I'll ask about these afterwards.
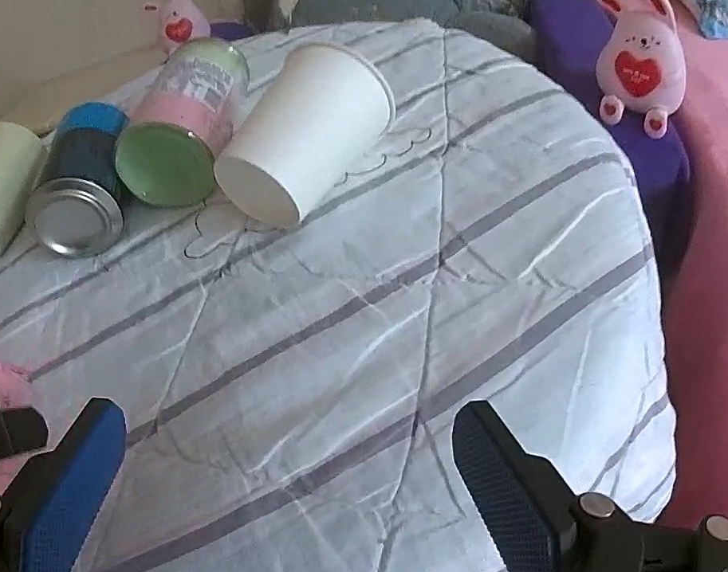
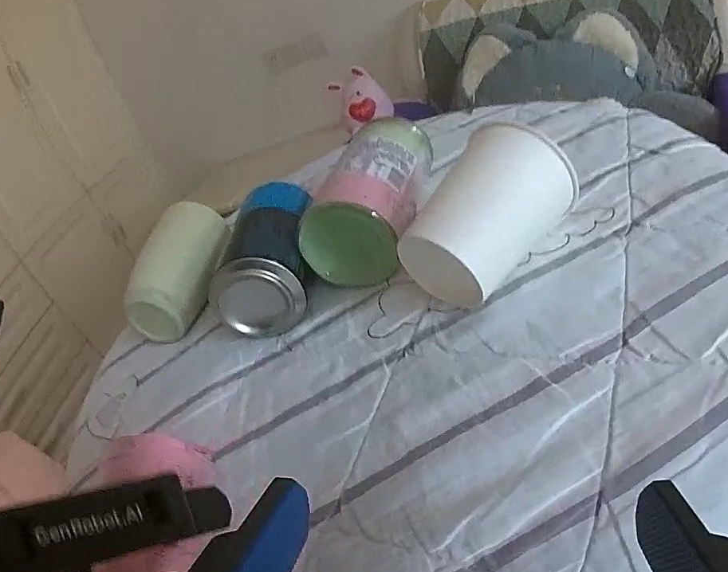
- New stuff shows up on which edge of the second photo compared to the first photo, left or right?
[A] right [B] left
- B
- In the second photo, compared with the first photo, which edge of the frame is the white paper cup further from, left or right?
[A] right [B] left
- B
